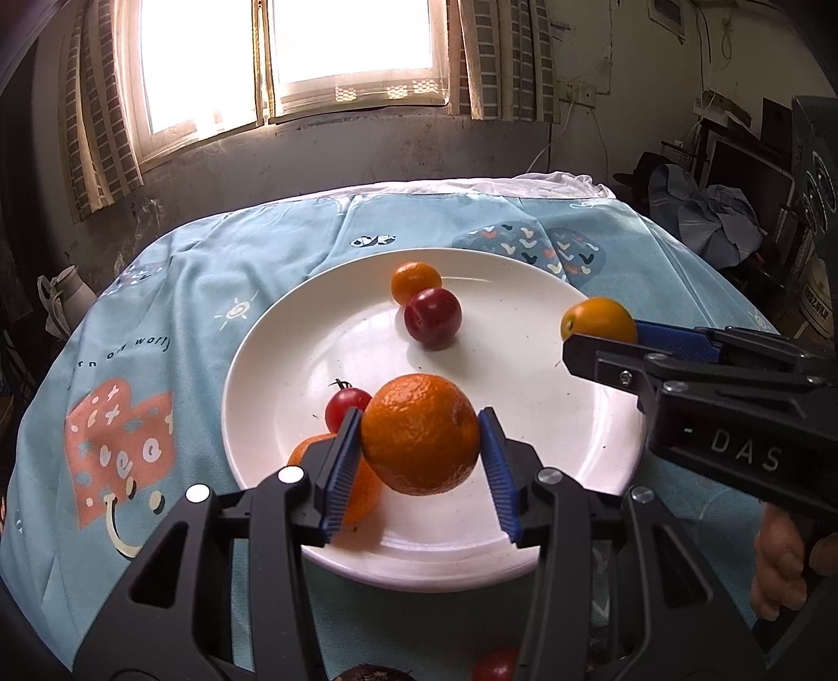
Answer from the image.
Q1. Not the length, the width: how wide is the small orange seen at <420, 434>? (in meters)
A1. approximately 0.040 meters

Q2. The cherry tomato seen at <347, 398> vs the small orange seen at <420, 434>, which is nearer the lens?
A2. the small orange

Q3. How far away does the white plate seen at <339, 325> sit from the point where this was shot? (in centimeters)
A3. approximately 24.2 centimeters

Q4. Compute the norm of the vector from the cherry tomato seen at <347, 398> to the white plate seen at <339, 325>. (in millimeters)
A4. approximately 92 millimeters

